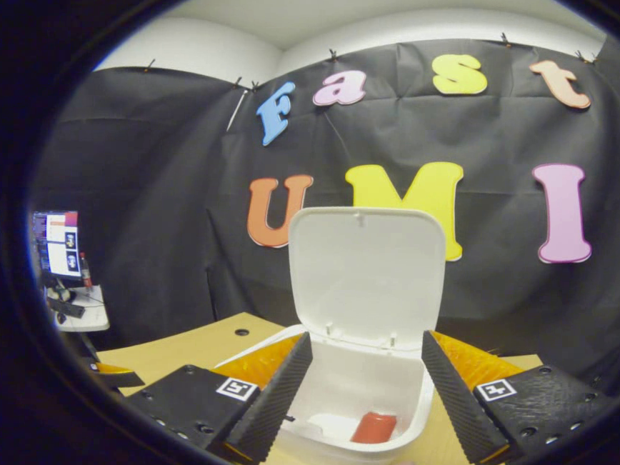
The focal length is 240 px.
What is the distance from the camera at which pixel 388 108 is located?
0.611 m

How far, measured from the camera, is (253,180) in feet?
3.098

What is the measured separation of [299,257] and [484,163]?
0.533m

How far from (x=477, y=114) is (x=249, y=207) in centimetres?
91.8

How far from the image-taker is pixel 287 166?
2.751ft

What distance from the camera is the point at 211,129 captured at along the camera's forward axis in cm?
104.7

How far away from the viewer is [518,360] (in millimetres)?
341

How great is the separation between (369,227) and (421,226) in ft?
0.182

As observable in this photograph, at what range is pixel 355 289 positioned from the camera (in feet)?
0.871

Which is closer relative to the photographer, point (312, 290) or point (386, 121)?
point (312, 290)

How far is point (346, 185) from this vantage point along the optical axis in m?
0.680

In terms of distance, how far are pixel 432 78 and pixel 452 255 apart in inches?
26.56

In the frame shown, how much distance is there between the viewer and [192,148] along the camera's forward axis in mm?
993

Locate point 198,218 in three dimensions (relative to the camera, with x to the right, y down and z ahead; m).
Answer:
(-0.564, -0.079, 1.032)

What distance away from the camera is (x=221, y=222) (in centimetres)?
102.0

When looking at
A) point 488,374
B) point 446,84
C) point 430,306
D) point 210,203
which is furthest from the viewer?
point 210,203

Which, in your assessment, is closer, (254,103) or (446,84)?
(446,84)

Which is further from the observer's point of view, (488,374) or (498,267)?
(498,267)

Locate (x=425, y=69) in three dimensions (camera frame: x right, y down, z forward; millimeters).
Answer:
(349, -673, 530)

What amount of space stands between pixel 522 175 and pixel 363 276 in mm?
523

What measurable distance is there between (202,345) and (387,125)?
3.336 ft

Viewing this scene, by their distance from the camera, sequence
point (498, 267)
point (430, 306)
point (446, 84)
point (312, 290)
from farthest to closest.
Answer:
1. point (446, 84)
2. point (498, 267)
3. point (312, 290)
4. point (430, 306)

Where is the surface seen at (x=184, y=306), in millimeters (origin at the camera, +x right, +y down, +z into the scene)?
(-651, 392, 952)
